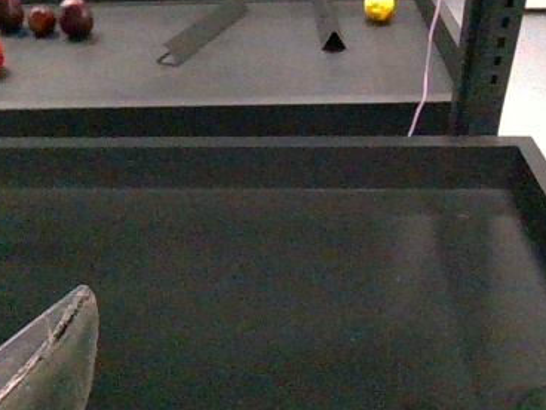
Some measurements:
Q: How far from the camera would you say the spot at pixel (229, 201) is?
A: Around 31.1 inches.
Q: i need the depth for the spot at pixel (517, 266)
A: Around 26.5 inches.
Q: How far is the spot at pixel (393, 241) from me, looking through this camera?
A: Around 28.2 inches.
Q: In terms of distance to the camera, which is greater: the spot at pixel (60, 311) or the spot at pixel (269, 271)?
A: The spot at pixel (269, 271).
